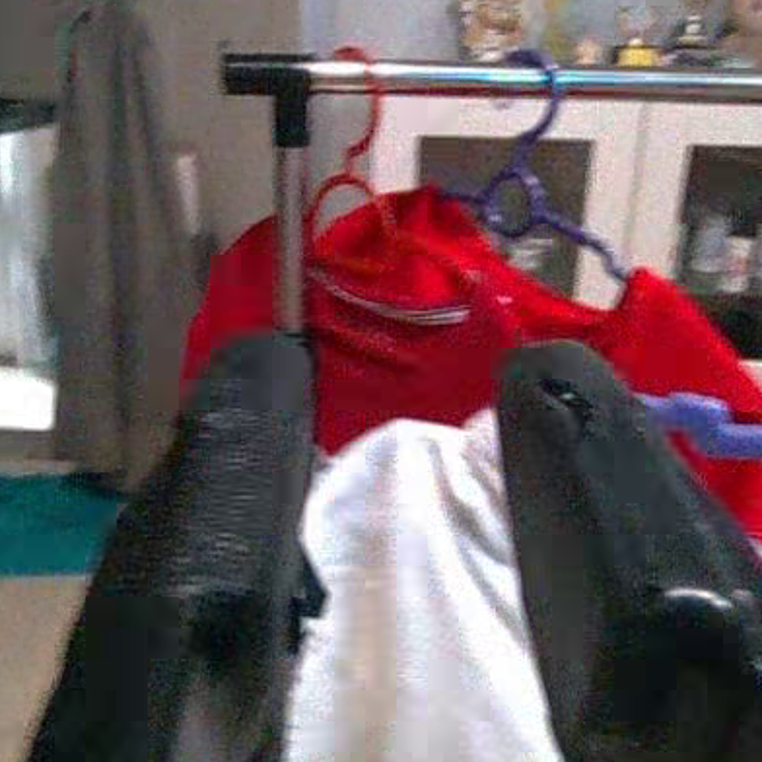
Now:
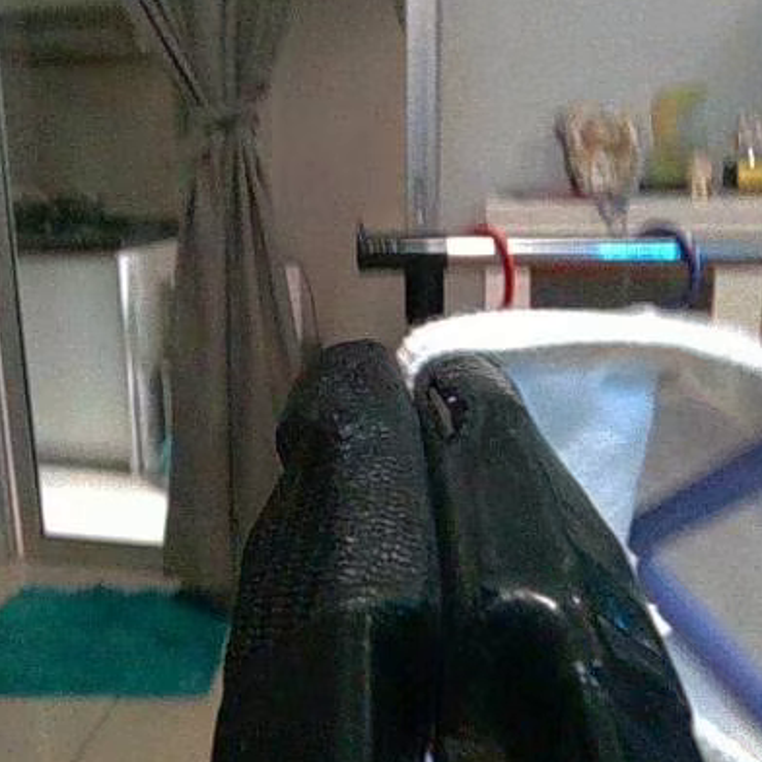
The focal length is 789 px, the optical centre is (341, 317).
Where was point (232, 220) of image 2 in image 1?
[115, 93]
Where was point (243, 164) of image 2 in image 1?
[126, 29]
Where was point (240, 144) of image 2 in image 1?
[122, 7]
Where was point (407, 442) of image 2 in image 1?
on the gripper
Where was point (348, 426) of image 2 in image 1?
on the gripper
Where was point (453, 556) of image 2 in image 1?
on the gripper
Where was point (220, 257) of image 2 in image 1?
[103, 131]
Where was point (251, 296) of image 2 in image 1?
[137, 172]
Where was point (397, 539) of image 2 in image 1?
on the gripper
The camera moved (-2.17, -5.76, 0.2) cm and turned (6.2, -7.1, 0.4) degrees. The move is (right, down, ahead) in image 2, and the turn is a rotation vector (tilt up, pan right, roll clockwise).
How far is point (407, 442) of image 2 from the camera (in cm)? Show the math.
In image 1: it moves with the camera, so can't triangulate
Depth: about 7.2 cm
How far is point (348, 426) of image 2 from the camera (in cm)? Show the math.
In image 1: it moves with the camera, so can't triangulate
Depth: about 7.1 cm
